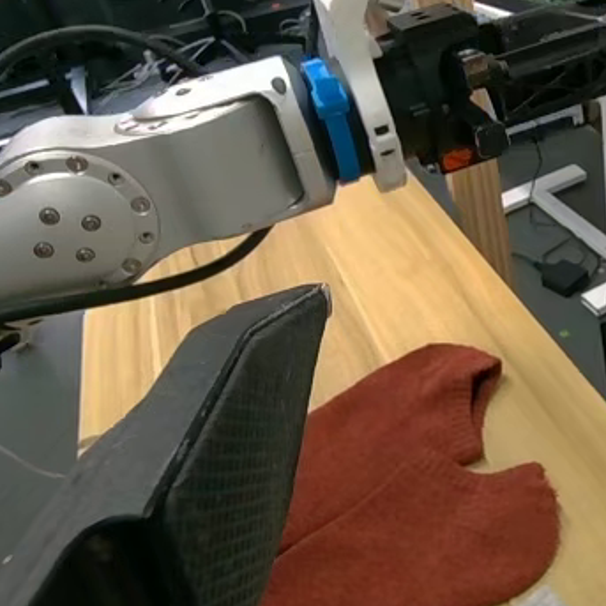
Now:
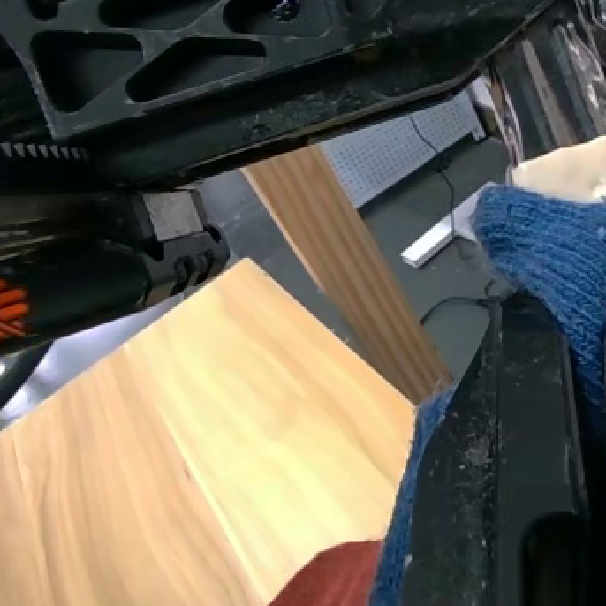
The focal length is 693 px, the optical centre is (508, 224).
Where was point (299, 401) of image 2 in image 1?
[425, 260]
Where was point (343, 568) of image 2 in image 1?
[443, 353]
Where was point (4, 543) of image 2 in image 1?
[215, 289]
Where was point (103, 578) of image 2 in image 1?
hidden
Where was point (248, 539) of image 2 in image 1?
[379, 328]
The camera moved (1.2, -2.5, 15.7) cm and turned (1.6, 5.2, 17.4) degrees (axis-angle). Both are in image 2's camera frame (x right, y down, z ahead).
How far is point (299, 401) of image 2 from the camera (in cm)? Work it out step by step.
In image 1: (425, 260)
Lens distortion: small
Without the rotation = (425, 260) rotated by (-1.6, -5.2, -17.4) degrees = (379, 313)
Parallax in y = 313 - 401 = -88 px
Pixels from centre = 313 - 224 = 89 px
Depth = (focal length * move down - pixels from centre * move ahead) / parallax = (693 * (-2.5) - 89 * 15.7) / (-88) = (-1732.5 - 1397.3) / (-88) = -3129.8 / (-88) = 35.6 cm
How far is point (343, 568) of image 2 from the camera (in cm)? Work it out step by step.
In image 1: (443, 353)
Lens distortion: small
Without the rotation = (443, 353) rotated by (-1.6, -5.2, -17.4) degrees = (425, 398)
Parallax in y = 398 - 568 = -170 px
Pixels from centre = 398 - 224 = 174 px
Depth = (focal length * move down - pixels from centre * move ahead) / parallax = (693 * (-2.5) - 174 * 15.7) / (-170) = (-1732.5 - 2731.8) / (-170) = -4464.3 / (-170) = 26.3 cm
